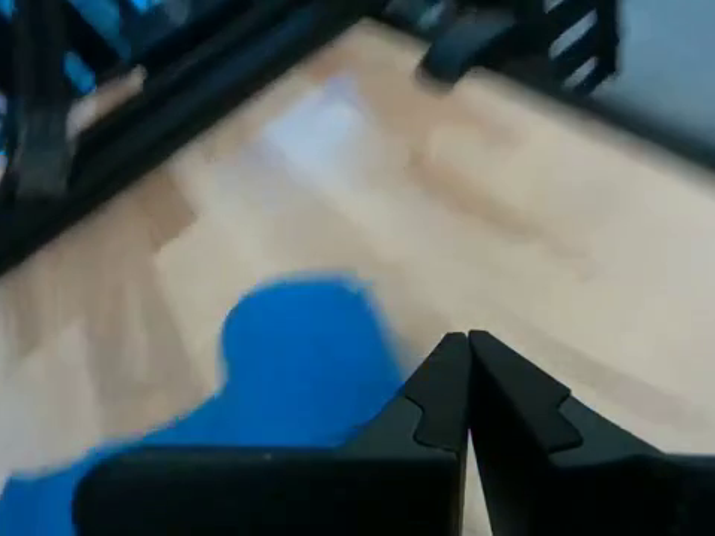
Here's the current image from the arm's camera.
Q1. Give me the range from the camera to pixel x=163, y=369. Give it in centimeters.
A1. ~22.3 cm.

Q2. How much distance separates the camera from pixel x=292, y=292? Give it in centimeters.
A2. ~21.9 cm.

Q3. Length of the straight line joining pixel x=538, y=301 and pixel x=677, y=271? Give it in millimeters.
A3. ~47 mm.

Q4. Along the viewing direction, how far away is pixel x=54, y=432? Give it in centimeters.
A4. ~22.6 cm.

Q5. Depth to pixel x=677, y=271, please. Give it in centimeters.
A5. ~15.1 cm.

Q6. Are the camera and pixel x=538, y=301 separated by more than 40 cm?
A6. Nope.

